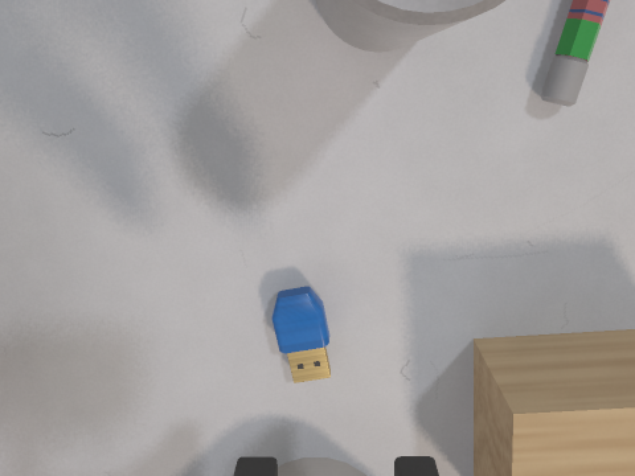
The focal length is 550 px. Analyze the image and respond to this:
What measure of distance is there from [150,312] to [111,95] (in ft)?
0.222

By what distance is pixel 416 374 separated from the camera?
0.180m

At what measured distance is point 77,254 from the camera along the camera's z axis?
0.171 meters

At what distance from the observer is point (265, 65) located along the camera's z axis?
0.504 ft

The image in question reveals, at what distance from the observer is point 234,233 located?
16.8cm

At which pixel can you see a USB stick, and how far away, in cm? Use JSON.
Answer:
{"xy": [302, 333], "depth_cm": 16.6}

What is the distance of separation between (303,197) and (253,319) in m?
0.043

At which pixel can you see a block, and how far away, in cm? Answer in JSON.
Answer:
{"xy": [603, 407], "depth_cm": 13.6}

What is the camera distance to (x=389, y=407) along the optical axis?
0.183m

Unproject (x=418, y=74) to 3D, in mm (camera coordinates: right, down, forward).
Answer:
(28, -46, 153)

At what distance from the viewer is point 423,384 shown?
18.1 centimetres

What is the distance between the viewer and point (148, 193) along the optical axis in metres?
0.165

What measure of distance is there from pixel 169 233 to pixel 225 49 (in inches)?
2.24

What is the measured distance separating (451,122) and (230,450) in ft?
0.430

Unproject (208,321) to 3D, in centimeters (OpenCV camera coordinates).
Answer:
(-3.5, 2.7, 17.6)

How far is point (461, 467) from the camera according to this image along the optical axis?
7.45 inches
